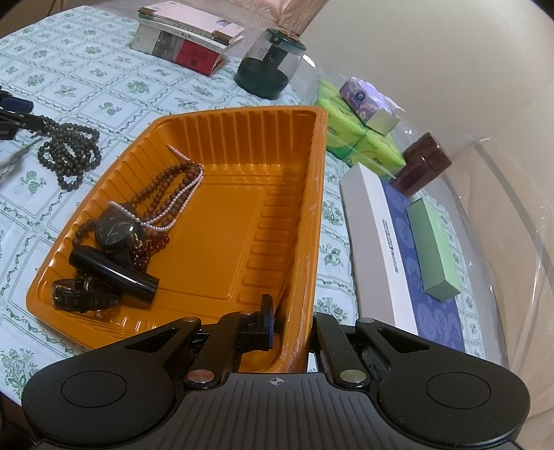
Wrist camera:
From the camera, how far is the spot at pixel column 494, row 271? Roughly is fine.

About 0.87 m.

Out of the spot at pixel column 346, row 342 and the spot at pixel column 302, row 76, which one is the farther away?

The spot at pixel column 302, row 76.

Guess how far the spot at pixel column 95, row 158 is from the lens. Roughly is fine.

About 0.24 m.

Which is nearer in depth, the spot at pixel column 121, row 174 or the spot at pixel column 437, row 322?

The spot at pixel column 121, row 174.

Check: the spot at pixel column 214, row 297 nearer than 0.08 m to camera? Yes or no?

No.

What's the spatial distance between the spot at pixel column 437, row 322 and the spot at pixel column 302, row 76? Roughly is fine.

About 0.69 m.

